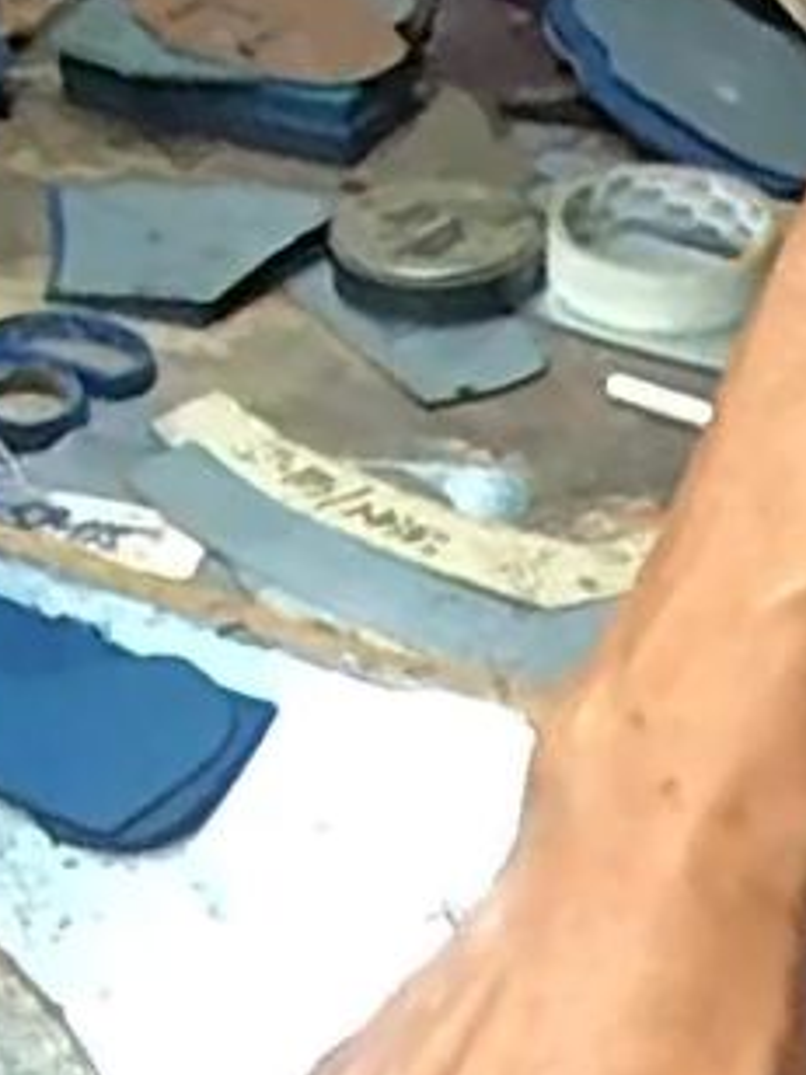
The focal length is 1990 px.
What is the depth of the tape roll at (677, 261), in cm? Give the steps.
Opposite edges: (545, 247), (775, 247)
Physical span ≈ 8.6 cm
Apparent span = 775 - 545 = 230 px
Distance from the camera = focal length · physical span / apparent span = 1990 · 8.6 / 230 = 74.4 cm
